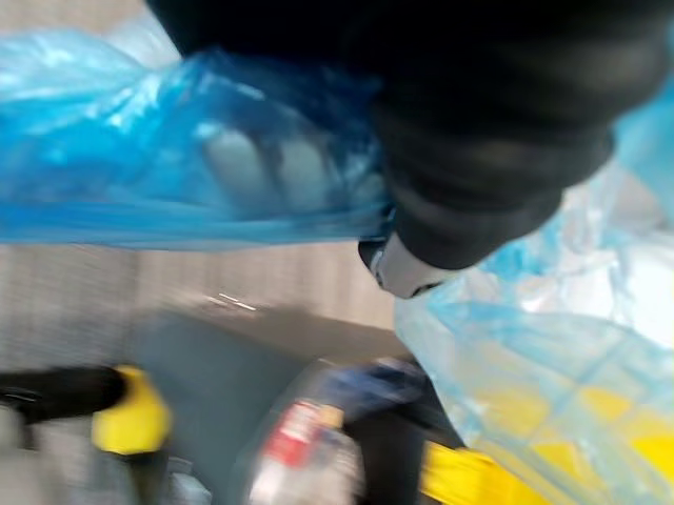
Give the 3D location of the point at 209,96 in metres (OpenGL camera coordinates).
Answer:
(-0.034, 0.042, -0.080)

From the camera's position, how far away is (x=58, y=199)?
0.14 meters

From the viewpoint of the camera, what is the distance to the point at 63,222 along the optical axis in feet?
0.46

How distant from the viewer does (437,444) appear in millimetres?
376

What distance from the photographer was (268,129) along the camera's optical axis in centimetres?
8.0

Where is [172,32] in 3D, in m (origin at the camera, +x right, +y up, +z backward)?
(-0.072, 0.095, -0.131)

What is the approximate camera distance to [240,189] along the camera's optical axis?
0.10m

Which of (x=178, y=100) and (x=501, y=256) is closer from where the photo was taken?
(x=178, y=100)

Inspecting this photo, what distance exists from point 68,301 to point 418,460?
463 mm

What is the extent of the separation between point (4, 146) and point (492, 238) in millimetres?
199

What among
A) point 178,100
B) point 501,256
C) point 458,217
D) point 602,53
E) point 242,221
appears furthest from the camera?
point 501,256

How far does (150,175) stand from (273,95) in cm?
5.8

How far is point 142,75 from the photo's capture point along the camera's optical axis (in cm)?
8.7

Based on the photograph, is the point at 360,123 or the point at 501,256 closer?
the point at 360,123

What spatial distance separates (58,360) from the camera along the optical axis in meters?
0.38

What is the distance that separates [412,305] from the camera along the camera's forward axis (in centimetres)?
18.1

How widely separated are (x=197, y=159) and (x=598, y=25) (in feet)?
0.31

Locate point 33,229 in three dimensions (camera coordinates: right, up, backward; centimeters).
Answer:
(-12.9, 1.3, -13.0)

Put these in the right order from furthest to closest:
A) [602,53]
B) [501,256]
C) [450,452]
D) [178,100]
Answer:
[450,452], [501,256], [178,100], [602,53]

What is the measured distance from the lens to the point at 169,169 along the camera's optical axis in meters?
0.10

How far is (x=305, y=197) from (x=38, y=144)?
0.433 feet

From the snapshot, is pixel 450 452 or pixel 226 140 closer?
pixel 226 140

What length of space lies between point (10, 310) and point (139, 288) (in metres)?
0.13
